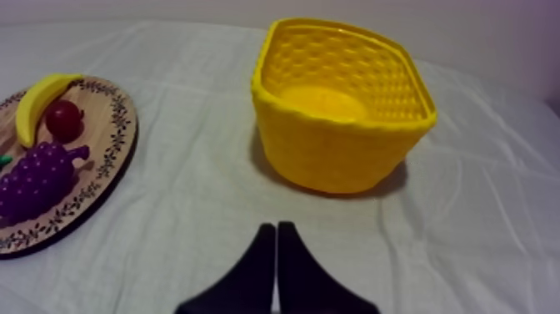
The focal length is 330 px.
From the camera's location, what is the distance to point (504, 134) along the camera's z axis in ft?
1.604

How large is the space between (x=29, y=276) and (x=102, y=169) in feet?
0.456

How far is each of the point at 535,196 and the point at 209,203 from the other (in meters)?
0.459

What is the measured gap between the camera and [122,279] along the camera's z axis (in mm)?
240

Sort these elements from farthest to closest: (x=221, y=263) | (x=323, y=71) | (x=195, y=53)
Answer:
(x=195, y=53), (x=323, y=71), (x=221, y=263)

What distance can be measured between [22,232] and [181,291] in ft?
0.591

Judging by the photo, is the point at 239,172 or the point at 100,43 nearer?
the point at 239,172

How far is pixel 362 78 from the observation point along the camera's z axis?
442 mm

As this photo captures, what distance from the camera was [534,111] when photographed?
1.912ft

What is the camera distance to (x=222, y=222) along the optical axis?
11.77 inches

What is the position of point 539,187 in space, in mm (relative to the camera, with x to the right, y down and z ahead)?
(398, 46, 402)

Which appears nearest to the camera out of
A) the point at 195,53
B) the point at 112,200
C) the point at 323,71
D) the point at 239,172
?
the point at 112,200

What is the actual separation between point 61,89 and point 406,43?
63.6cm

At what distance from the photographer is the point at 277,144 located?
299mm

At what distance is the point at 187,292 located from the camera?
0.244 metres

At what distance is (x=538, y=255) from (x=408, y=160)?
22.3cm

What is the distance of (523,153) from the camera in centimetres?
45.9

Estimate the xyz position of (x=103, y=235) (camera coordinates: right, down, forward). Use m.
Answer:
(-0.176, 0.073, 0.265)

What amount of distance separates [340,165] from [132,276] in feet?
0.699

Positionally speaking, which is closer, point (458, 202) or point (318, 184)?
point (318, 184)

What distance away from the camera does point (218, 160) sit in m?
0.354

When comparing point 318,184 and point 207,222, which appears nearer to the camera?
point 207,222

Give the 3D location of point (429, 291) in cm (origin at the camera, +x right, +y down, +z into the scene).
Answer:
(13.5, 12.7, 27.2)
